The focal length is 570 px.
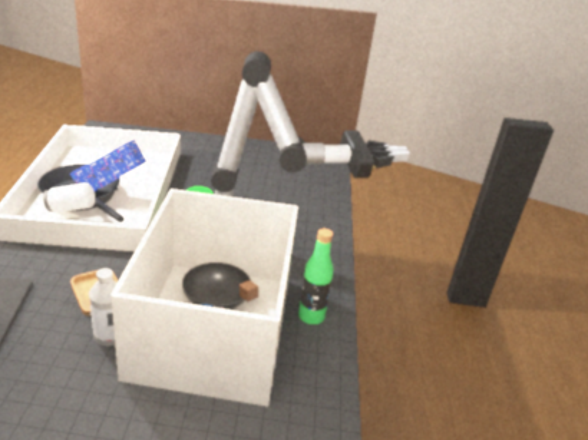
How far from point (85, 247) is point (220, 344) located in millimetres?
623

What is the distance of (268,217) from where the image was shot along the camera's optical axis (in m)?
1.335

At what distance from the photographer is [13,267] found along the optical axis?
1.357m

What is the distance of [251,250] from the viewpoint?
1.388m

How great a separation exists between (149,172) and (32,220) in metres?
0.496

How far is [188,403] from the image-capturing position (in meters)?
1.076

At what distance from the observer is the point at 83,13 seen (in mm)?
1952

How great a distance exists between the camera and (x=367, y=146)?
4.642ft

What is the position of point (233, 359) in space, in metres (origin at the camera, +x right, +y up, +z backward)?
(-0.112, -0.256, -1.038)

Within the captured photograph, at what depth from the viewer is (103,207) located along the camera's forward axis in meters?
1.528

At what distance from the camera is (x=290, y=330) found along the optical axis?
4.215ft

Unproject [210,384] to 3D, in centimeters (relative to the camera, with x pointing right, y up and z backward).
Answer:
(-16.1, -31.7, -107.9)

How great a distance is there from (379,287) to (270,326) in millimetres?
1699

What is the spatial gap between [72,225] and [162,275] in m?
0.300
